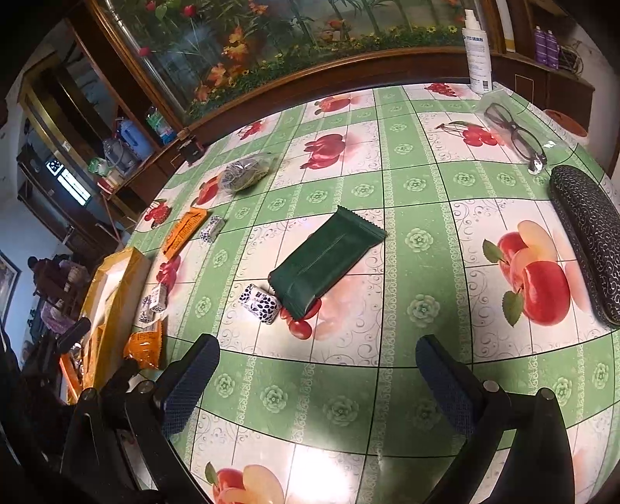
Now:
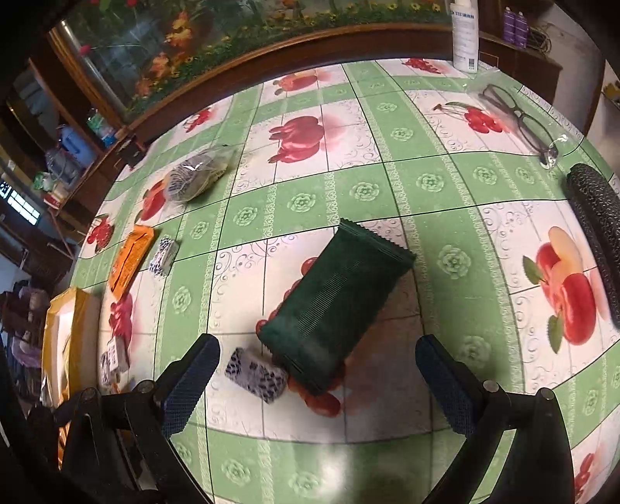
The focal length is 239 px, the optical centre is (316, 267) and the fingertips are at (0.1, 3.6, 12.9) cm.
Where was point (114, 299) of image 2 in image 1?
[164, 260]
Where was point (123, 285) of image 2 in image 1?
[175, 248]
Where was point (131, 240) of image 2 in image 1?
[187, 217]
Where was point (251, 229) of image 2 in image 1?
[279, 213]
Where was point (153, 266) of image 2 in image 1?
[203, 234]
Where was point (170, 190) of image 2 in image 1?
[223, 182]
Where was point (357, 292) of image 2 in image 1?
[338, 254]
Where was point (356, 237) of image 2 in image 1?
[346, 219]
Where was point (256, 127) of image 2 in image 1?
[295, 141]
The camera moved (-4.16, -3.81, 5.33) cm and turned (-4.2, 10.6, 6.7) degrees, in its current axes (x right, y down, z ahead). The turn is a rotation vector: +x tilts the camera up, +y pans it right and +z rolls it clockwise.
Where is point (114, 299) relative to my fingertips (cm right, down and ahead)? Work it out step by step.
Match in image 1: (164, 260)
Lens distortion: too large to triangulate
Depth ≈ 20.2 cm
Right of the camera ≈ -23.6 cm
Down from the camera ≈ 3.8 cm
Offset = (right, down, depth) - fingertips = (-23.6, 3.8, 20.2) - (0.1, 3.6, 12.9) = (-23.7, 0.2, 7.3) cm
Between the fingers? no
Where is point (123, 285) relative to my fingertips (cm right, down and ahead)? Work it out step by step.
Match in image 1: (175, 248)
Lens distortion: too large to triangulate
Depth ≈ 19.1 cm
Right of the camera ≈ -20.4 cm
Down from the camera ≈ 1.9 cm
Offset = (right, down, depth) - fingertips = (-20.4, 1.9, 19.1) - (0.1, 3.6, 12.9) = (-20.5, -1.7, 6.2) cm
Between the fingers? no
